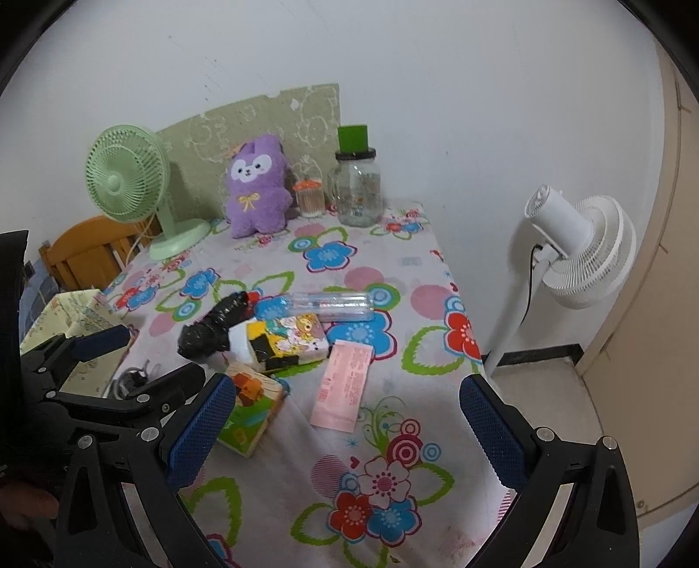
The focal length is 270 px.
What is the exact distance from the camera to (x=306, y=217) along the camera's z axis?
54.7 centimetres

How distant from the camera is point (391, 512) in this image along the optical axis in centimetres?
14.9

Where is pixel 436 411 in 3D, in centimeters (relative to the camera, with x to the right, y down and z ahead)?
(7.7, 9.8, 21.1)

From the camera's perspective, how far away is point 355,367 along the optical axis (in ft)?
0.814

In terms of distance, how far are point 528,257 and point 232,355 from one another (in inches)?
30.70

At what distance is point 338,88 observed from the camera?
429 mm

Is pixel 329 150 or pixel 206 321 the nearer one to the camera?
pixel 206 321

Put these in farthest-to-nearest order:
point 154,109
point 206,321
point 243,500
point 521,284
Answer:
point 521,284 > point 154,109 > point 206,321 > point 243,500

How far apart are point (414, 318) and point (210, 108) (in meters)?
0.621

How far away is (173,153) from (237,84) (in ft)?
0.803

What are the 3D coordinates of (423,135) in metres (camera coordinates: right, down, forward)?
(0.164, -0.353, 0.486)

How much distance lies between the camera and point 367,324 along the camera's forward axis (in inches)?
11.85

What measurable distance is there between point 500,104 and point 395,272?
0.482m

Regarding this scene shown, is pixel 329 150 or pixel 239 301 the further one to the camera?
pixel 329 150

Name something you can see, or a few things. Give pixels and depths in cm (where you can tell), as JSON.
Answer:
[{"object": "pink packet", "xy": [345, 389], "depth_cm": 23.1}, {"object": "green pack", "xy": [249, 410], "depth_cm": 19.6}, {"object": "white floor fan", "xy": [581, 249]}]

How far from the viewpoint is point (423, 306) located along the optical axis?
315mm

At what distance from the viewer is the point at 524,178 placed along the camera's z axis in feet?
1.671

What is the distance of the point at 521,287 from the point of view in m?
0.722
